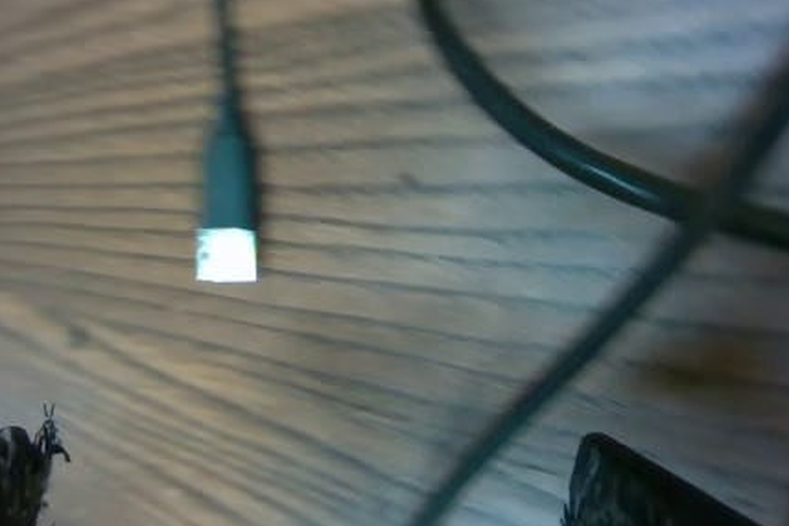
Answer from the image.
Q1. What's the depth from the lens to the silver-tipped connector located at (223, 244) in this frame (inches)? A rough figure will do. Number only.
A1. 6

